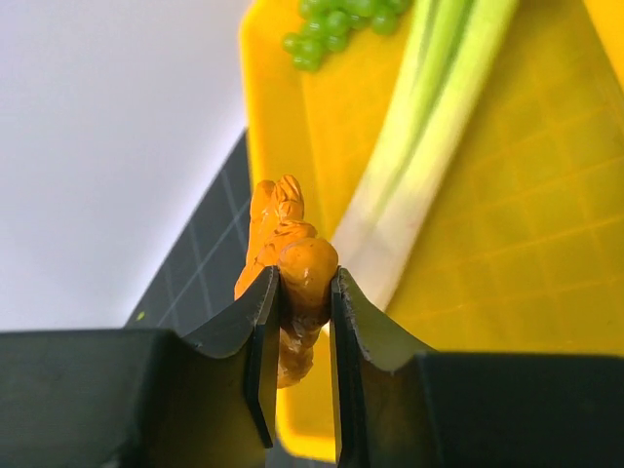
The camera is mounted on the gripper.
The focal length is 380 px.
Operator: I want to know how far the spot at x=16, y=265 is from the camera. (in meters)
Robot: 0.537 meters
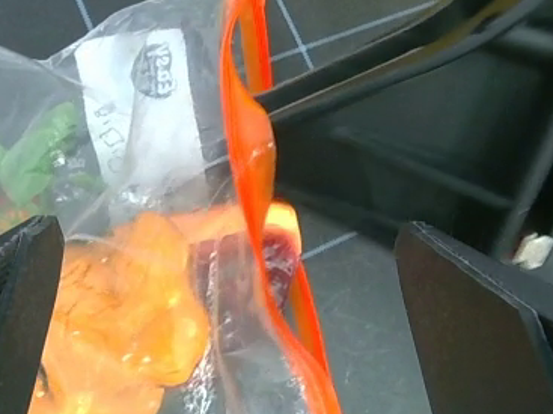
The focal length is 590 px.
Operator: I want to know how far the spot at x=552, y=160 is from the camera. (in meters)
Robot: 0.146 meters
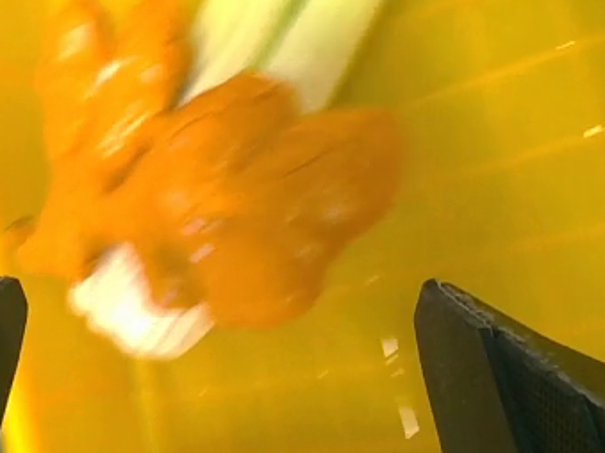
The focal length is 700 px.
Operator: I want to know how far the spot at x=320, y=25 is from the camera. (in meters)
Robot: 0.209 meters
